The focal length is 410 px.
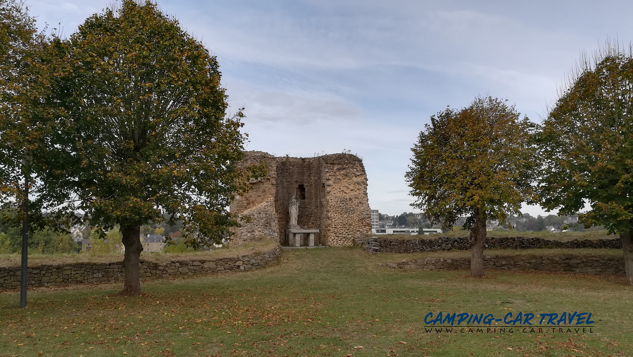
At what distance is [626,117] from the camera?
15641mm

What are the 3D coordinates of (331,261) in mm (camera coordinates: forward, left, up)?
(22625, -832, -4517)

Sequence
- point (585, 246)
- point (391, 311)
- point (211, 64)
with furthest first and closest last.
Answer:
point (585, 246), point (211, 64), point (391, 311)

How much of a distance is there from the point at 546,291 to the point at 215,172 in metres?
11.6

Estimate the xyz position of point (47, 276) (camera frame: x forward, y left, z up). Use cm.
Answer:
(1556, 1010, -367)

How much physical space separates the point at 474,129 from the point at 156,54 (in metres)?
12.5

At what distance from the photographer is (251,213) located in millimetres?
25844

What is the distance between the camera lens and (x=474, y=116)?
18188mm

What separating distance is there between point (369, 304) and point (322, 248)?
14.4m

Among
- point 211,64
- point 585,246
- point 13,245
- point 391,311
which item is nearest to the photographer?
point 391,311

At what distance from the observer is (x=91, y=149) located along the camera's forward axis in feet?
36.3

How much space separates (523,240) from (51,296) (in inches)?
963

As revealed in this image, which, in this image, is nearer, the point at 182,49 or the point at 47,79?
the point at 47,79

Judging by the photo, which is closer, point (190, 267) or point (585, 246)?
point (190, 267)

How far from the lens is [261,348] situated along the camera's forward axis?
25.0ft

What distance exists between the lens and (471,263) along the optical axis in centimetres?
1847

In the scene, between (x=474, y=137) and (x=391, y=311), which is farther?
(x=474, y=137)

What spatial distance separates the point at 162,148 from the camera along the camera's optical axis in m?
11.4

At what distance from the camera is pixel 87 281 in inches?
637

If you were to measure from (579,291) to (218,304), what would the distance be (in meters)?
12.0

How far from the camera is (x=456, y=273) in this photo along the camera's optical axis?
19516 millimetres

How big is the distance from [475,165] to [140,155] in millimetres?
12439

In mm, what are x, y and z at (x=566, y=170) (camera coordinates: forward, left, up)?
(16609, -10011, 329)
